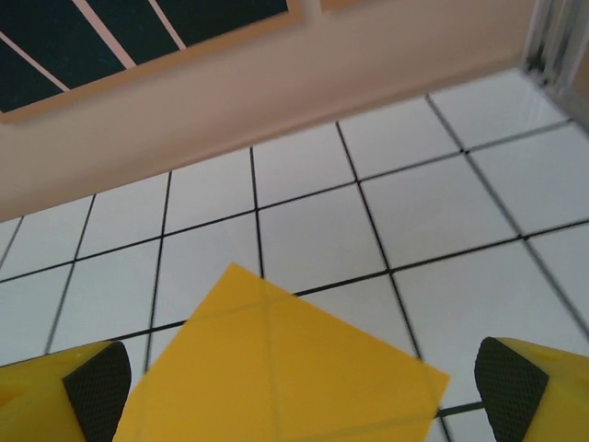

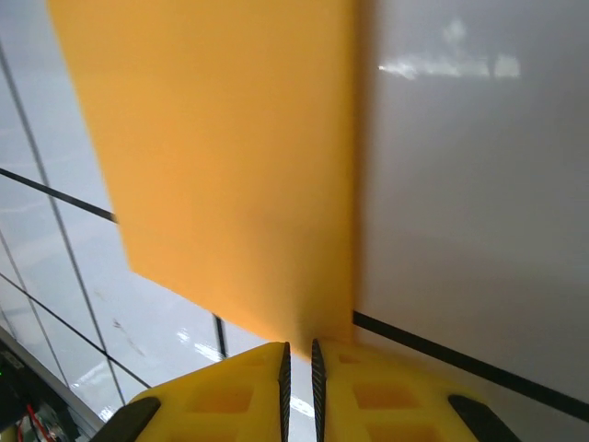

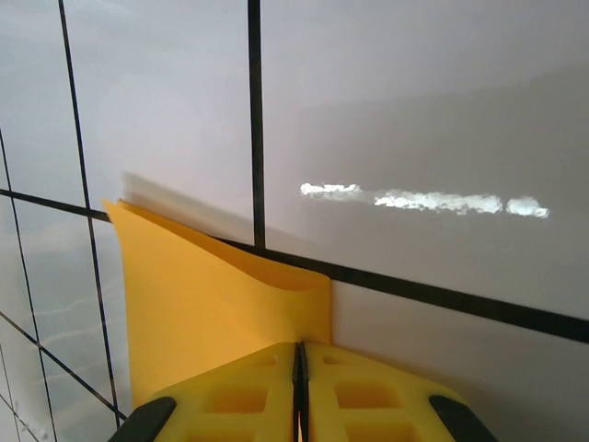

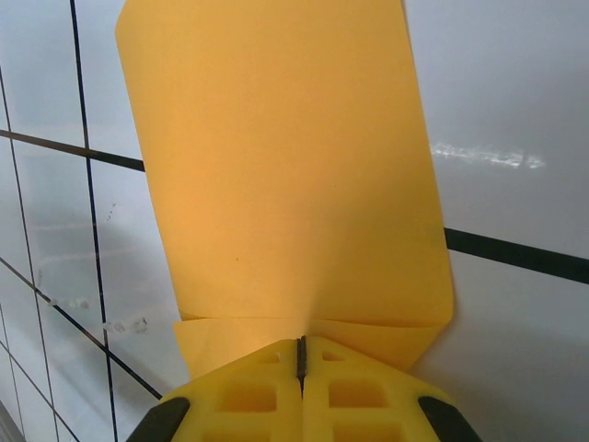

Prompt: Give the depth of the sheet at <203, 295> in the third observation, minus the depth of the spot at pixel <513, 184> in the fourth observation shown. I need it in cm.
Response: 5.3 centimetres

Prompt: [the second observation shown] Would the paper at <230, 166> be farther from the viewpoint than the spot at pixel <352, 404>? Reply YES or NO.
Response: YES

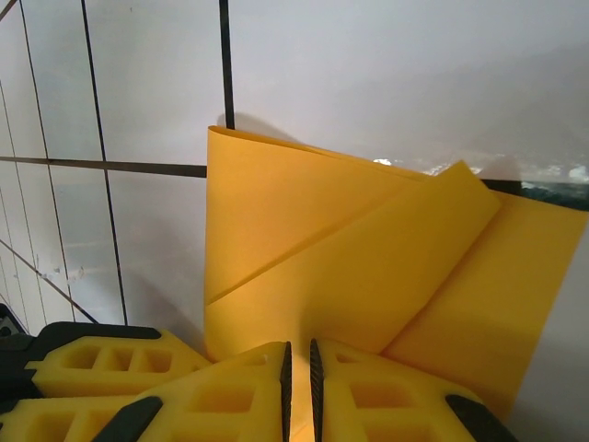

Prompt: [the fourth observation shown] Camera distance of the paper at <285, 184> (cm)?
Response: 9.0 centimetres

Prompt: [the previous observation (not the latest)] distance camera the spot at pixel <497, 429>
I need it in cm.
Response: 7.0 centimetres

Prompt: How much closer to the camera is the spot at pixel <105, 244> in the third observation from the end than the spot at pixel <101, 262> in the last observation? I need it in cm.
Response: 5.1 centimetres

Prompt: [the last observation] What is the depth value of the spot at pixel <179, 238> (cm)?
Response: 13.7 centimetres

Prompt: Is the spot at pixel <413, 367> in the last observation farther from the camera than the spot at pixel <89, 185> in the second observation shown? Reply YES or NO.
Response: NO

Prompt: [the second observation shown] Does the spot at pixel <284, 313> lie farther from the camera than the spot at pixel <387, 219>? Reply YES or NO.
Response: YES

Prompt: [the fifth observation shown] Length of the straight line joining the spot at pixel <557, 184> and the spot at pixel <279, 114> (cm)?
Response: 6.1 centimetres

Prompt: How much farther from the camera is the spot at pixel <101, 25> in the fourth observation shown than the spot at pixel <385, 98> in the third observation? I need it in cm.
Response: 6.1 centimetres

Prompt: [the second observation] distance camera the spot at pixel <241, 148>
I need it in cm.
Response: 8.4 centimetres

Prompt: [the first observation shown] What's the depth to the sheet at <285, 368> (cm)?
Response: 25.4 centimetres

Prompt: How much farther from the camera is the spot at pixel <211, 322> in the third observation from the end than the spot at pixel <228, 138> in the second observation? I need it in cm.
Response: 3.0 centimetres

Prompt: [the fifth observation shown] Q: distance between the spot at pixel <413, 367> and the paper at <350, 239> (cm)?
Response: 3.0 centimetres

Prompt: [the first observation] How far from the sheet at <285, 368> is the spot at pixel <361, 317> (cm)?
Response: 6.5 centimetres

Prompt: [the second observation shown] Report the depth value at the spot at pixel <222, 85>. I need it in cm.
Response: 7.9 centimetres

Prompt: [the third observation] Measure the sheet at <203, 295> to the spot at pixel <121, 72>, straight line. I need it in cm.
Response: 7.9 centimetres

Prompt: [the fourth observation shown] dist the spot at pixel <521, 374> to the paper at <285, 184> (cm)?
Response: 6.2 centimetres

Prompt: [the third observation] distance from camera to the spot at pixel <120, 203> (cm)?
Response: 13.5 centimetres

